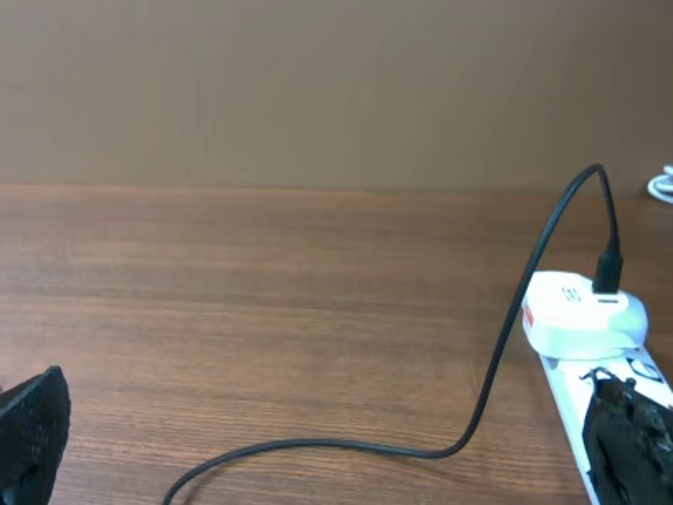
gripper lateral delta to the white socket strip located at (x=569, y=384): Right: 14.3 cm
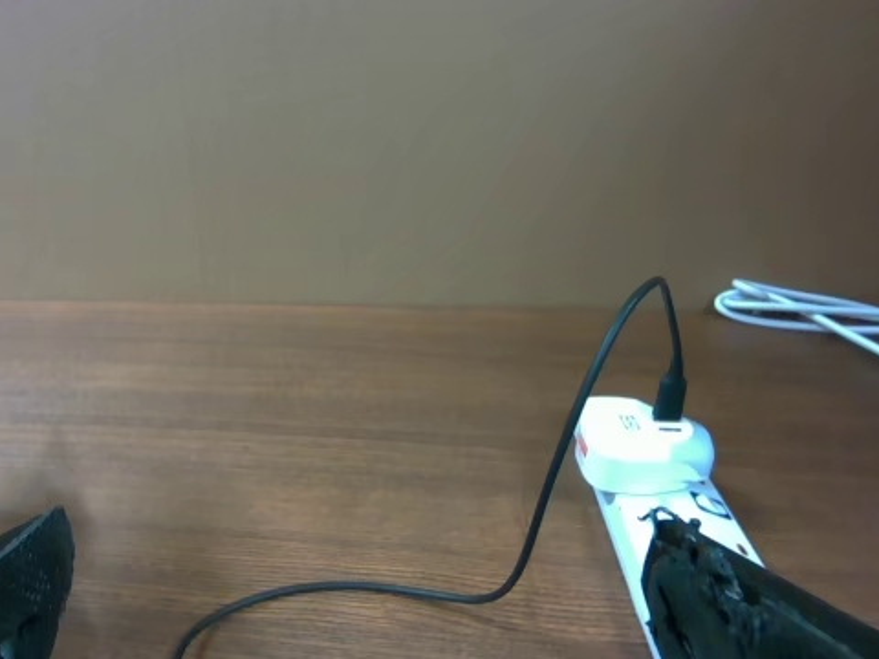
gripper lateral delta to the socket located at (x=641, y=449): Right: 15.4 cm
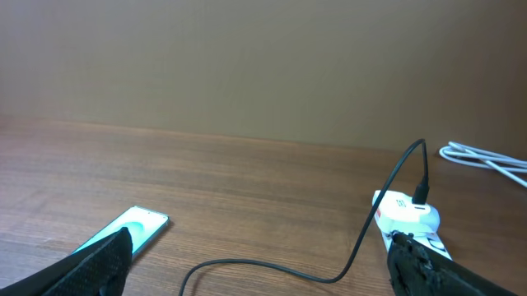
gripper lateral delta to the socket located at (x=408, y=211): Right: 17.9 cm
